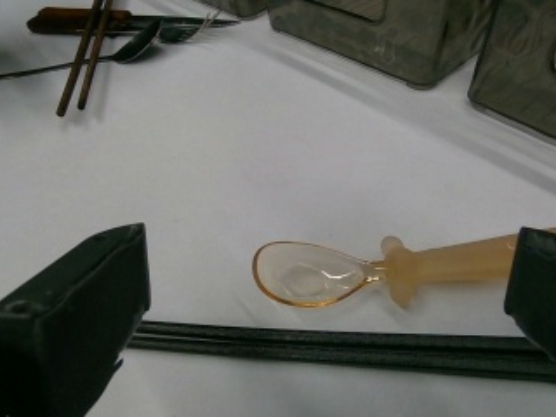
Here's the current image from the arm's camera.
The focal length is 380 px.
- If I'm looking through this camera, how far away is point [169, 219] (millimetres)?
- 183 millimetres
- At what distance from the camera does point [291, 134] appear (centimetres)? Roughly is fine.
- 21 centimetres
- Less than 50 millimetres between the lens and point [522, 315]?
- No
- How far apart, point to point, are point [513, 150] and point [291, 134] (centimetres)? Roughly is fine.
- 11 centimetres
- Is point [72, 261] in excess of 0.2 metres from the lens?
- No
